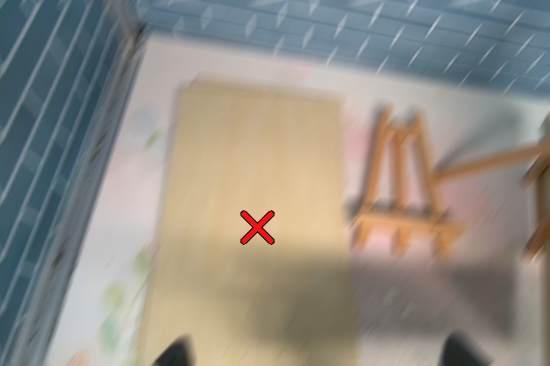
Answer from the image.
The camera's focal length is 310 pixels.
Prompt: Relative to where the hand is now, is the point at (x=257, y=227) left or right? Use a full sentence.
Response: To bring the tool in line with the point at (x=257, y=227), nudge it left.

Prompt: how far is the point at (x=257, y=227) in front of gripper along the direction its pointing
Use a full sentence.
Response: The gripper's remaining advance to be level with the point at (x=257, y=227) is 35.6 centimetres.

